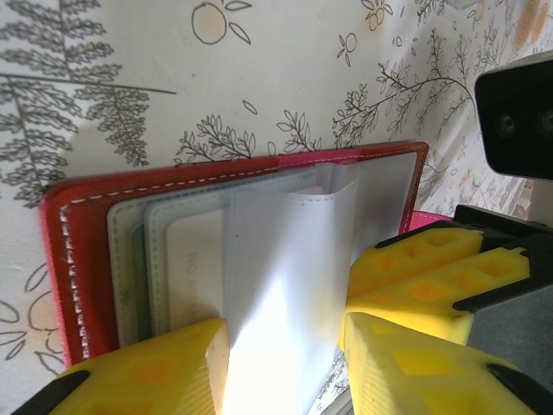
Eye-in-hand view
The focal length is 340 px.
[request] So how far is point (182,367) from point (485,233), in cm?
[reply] 12.0 centimeters.
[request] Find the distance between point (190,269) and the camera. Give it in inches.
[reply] 3.3 inches.
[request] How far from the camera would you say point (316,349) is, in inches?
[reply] 4.4 inches.
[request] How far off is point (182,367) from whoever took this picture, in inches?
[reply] 2.6 inches.
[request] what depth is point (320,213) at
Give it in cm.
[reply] 9.3 centimeters.
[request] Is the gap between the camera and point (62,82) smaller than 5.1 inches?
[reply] Yes.
